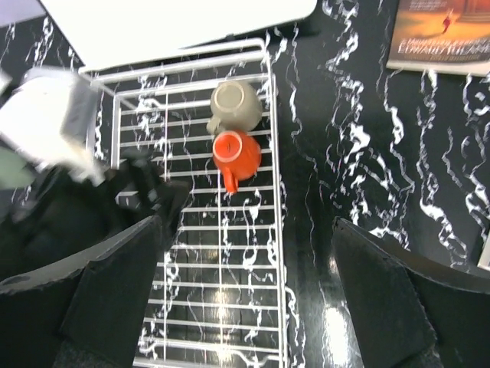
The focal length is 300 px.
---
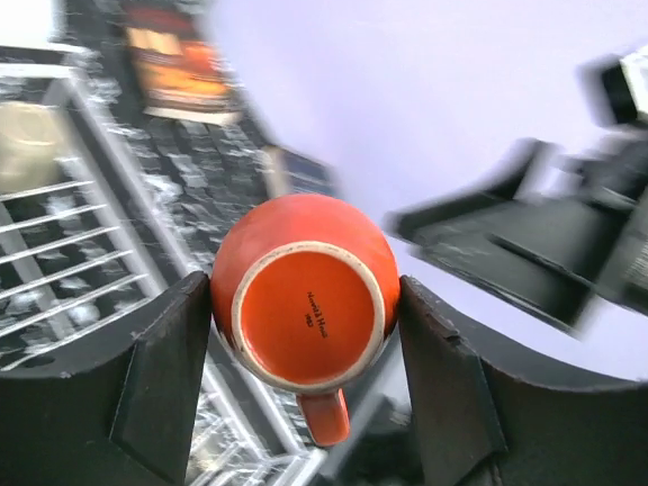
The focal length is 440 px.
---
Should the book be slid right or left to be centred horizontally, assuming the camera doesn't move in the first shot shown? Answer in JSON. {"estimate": "left"}
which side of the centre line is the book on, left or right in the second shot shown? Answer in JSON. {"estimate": "left"}
